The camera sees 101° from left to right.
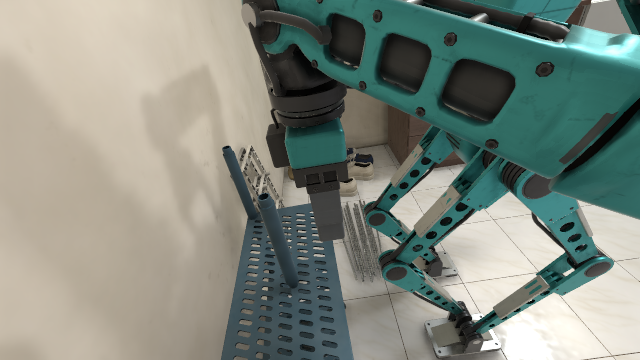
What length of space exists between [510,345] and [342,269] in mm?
626

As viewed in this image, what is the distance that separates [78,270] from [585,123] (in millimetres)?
448

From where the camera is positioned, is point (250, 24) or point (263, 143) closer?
point (250, 24)

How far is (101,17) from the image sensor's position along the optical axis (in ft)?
1.31

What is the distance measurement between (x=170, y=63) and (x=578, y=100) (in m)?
0.67

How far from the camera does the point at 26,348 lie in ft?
0.80

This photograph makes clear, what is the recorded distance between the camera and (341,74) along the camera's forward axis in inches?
6.78

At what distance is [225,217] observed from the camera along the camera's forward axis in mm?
742

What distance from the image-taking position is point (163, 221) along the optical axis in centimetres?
46.9

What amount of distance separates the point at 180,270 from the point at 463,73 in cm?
54.0

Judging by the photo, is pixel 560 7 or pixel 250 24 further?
pixel 560 7

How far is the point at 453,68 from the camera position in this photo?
0.440 feet

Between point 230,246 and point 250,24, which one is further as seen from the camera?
point 230,246

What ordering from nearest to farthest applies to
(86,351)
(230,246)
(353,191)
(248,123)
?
(86,351)
(230,246)
(248,123)
(353,191)

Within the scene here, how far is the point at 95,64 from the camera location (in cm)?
37.4

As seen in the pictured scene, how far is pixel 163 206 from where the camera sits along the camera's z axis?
0.48 meters

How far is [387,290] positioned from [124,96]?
1.05m

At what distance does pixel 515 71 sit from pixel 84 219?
0.43 meters

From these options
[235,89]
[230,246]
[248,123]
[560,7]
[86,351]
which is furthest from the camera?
[248,123]

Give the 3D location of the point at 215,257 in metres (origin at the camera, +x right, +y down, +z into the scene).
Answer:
(-0.254, 0.188, 0.645)

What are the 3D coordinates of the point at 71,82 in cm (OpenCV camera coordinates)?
(-31.1, -12.2, 33.2)

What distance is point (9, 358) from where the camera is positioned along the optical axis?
23.1 centimetres

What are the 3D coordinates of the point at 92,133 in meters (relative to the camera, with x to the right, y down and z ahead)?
(-0.301, -0.061, 0.351)
